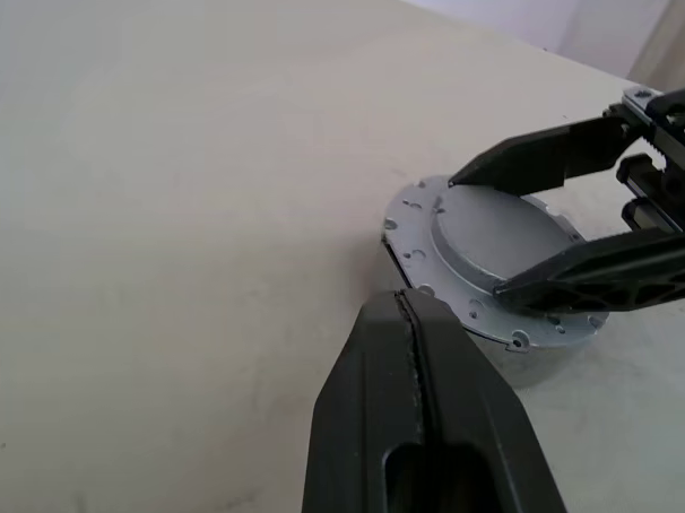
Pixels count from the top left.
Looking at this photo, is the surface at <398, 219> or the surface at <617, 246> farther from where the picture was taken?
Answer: the surface at <398, 219>
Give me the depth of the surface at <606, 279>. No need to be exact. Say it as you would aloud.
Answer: thirteen centimetres
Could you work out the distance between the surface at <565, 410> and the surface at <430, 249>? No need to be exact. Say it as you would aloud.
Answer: eight centimetres
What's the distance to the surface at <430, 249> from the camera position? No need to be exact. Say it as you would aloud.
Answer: seventeen centimetres
